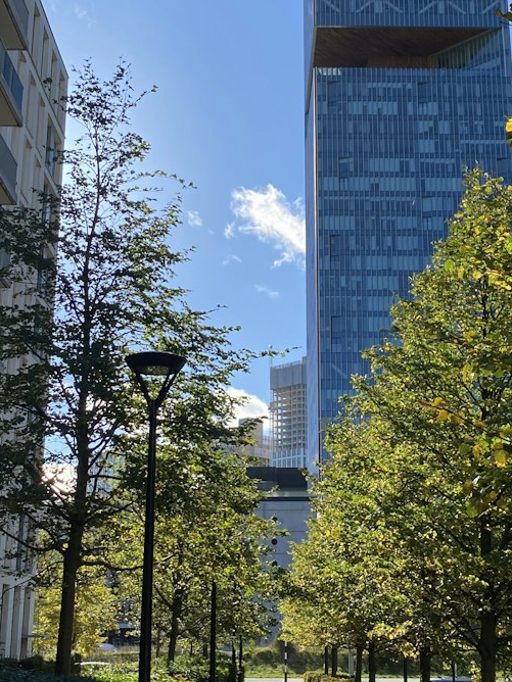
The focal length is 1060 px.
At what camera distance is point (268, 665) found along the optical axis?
78288 mm

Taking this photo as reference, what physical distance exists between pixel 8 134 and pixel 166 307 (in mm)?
25058

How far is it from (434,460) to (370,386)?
4.91 metres

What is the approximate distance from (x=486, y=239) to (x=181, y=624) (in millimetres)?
23618

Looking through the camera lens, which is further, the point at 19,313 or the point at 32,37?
the point at 32,37

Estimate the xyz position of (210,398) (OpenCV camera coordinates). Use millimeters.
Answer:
(-685, 863, 15902)

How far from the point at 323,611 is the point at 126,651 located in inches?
1709

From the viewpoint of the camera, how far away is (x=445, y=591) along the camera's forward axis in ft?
44.2

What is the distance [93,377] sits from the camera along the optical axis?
15229mm

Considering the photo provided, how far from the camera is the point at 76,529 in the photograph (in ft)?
50.0

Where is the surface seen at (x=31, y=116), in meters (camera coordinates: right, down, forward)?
(-8.73, -8.74, 41.28)

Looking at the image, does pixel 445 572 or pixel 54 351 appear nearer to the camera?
pixel 445 572

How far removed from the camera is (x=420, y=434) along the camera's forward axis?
13.5 meters

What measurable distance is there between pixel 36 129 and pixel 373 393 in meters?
28.4

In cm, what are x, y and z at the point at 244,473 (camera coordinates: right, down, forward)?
(-19, 236, 1893)

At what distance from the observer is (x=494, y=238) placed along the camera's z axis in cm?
1243

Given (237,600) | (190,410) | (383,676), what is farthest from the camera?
(383,676)

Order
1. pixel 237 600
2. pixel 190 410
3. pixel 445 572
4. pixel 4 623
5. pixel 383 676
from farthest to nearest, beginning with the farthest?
pixel 383 676 → pixel 4 623 → pixel 237 600 → pixel 190 410 → pixel 445 572

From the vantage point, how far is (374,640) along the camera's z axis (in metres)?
22.4

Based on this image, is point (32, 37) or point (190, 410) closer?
point (190, 410)

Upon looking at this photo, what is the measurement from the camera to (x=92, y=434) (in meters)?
16.4

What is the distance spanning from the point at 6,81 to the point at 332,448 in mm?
15734

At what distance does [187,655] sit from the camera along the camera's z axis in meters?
36.9
